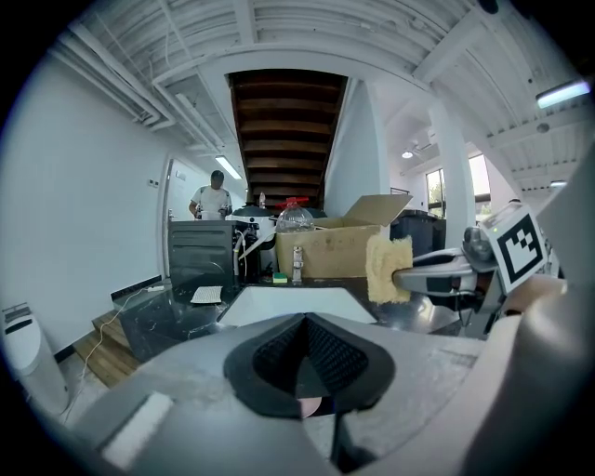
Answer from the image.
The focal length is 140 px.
Q1. Quick one: depth of point (207, 312)? Round it. Say it as you would aloud.
A1. Thirty-three centimetres.

Q2. What's the camera's distance to the sponge at (387, 269)? Round it. Say it as you would aloud.
A2. Seventeen centimetres.

Q3. What depth would a depth sensor at the camera report for point (232, 152)? Round it. Say it as you would aloud.
A3. Two hundred sixty-one centimetres.

Q4. Find the distance between point (219, 229) and the camera. Round it. Say it as you would aloud.
A4. Seventy-nine centimetres.

Q5. Can you tell how far point (230, 312) is from the camera? Round it. Say it as you would aloud.
A5. Thirty-six centimetres.

Q6. In this picture, how far from the camera is point (317, 166)? Round it. Say it as you would aloud.
A6. One hundred ninety-eight centimetres.

